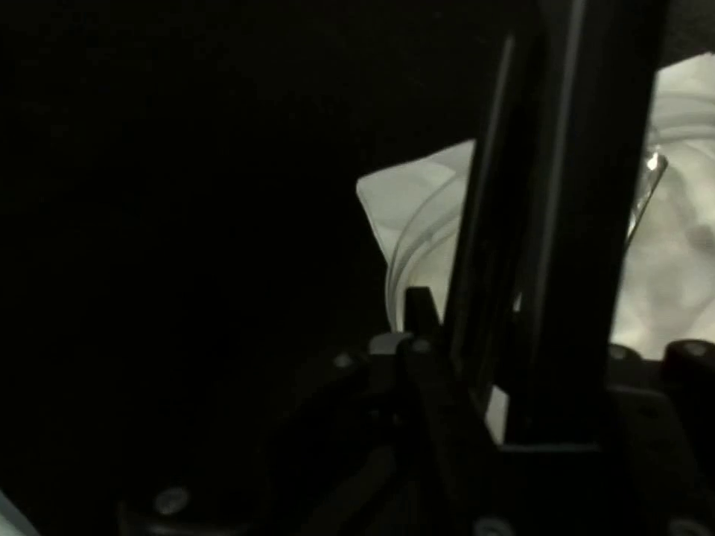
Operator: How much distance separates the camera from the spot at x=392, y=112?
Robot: 26.9 centimetres from the camera.
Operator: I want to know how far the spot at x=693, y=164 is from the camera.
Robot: I'd estimate 24.3 centimetres.
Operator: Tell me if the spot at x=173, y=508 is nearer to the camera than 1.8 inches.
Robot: No.
